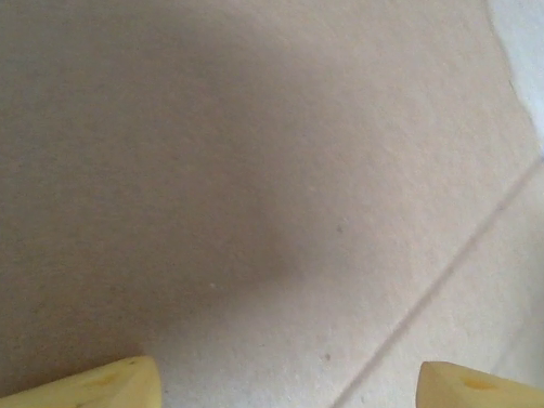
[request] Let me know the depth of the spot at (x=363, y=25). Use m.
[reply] around 0.136 m
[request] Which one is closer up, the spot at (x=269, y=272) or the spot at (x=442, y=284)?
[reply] the spot at (x=269, y=272)
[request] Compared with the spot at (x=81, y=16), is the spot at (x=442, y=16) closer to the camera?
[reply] nope
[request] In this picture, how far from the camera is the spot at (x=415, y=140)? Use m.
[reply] around 0.147 m
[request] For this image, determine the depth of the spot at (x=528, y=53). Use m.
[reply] around 0.187 m
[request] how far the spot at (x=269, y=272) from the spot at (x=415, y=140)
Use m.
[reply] around 0.072 m
